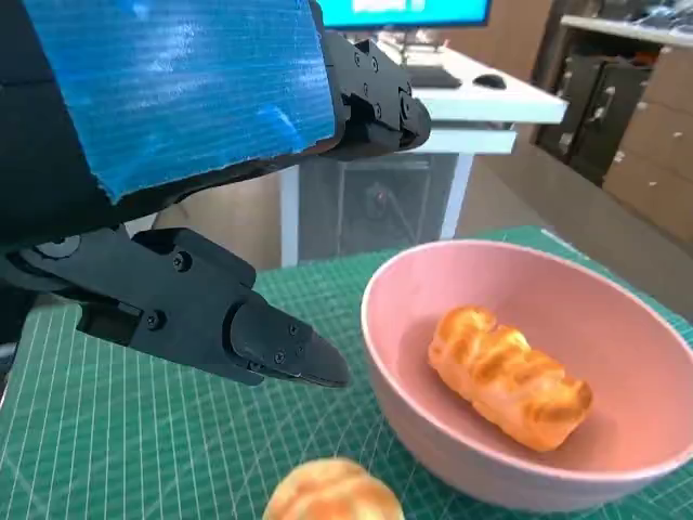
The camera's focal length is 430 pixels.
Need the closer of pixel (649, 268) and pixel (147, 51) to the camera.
Pixel (147, 51)

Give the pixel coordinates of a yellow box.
I can't spot any yellow box.

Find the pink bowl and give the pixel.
(606, 326)

